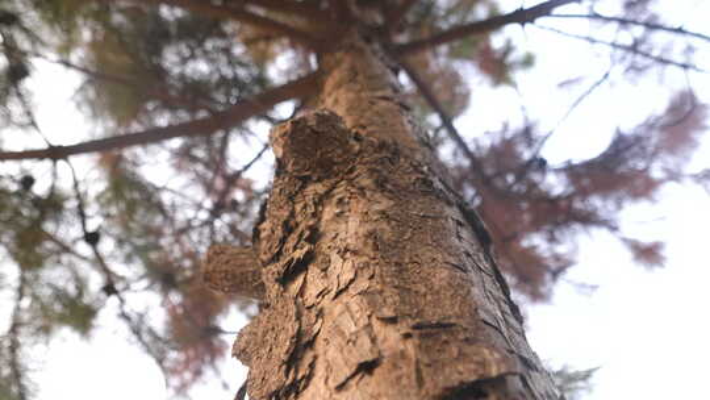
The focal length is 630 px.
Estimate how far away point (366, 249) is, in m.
0.383
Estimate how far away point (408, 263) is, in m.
0.375
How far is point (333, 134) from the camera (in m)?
0.437
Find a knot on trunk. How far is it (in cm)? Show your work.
Location: (314, 145)
Endpoints: (271, 145), (358, 145)
Apparent span = 358 - 271 = 87 px
Physical span ≈ 6.0 cm
Depth = focal length * physical span / apparent span = 630 * 6.0 / 87 = 43.4 cm
